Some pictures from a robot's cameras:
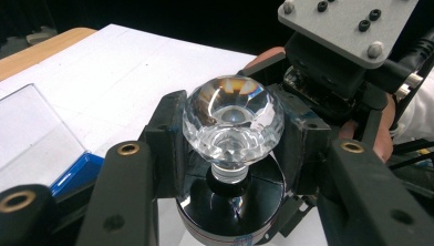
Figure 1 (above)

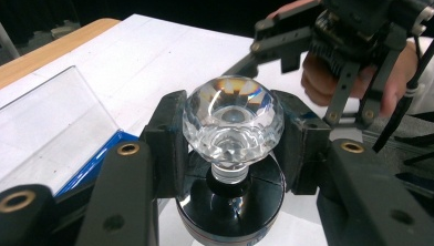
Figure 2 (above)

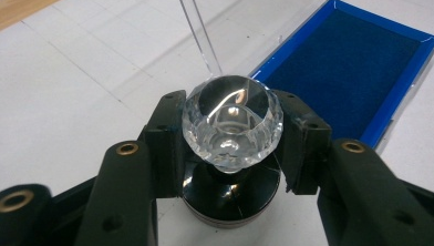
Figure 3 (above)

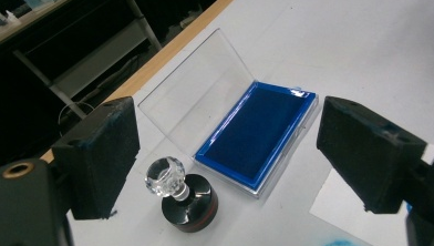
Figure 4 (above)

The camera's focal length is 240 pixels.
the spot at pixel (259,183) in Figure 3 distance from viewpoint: 104 millimeters
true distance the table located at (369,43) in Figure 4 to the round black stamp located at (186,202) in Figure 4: 308 millimeters
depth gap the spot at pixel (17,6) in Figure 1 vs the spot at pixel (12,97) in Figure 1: 1555 millimeters
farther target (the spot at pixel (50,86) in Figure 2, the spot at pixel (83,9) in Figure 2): the spot at pixel (83,9) in Figure 2
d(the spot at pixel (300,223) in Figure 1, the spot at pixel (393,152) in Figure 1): 1353 millimeters
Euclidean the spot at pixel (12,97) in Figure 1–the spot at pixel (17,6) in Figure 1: 2184 millimeters
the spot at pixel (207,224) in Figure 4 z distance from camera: 227 millimeters
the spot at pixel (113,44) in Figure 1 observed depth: 478 millimeters
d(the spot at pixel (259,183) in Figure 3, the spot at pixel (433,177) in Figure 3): 110 millimeters
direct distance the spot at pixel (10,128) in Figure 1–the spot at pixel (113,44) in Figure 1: 324 millimeters
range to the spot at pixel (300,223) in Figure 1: 232 millimeters
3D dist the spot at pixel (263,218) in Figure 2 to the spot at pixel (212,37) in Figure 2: 459 millimeters
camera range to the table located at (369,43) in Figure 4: 320 millimeters
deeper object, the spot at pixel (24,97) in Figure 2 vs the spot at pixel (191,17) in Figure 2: the spot at pixel (191,17) in Figure 2
